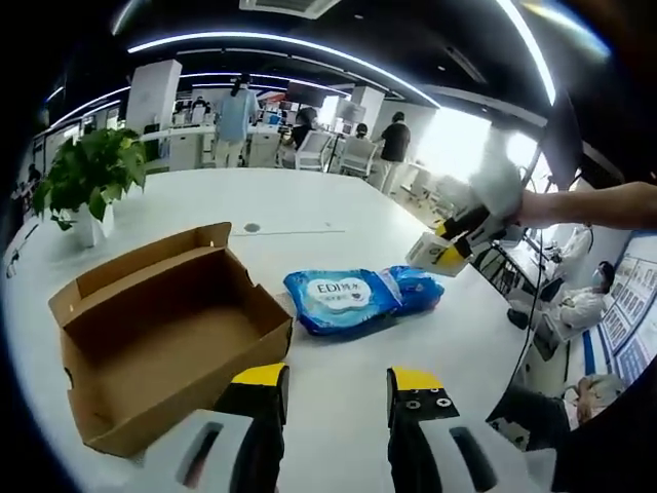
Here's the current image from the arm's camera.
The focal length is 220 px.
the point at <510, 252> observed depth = 68 cm
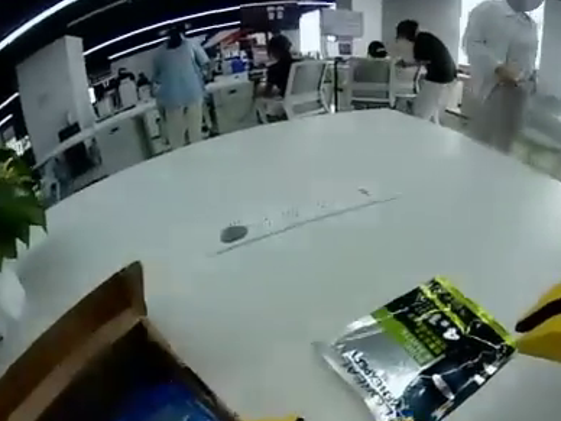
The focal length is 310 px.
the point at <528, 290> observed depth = 25 cm
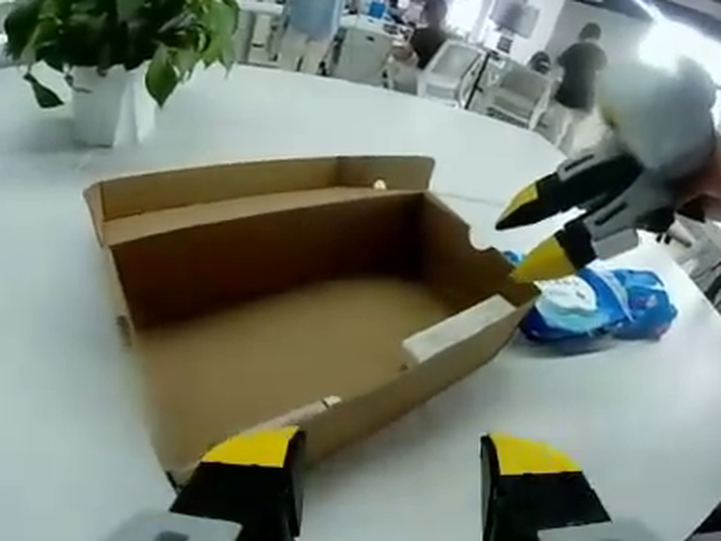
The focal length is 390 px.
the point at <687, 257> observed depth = 188 cm
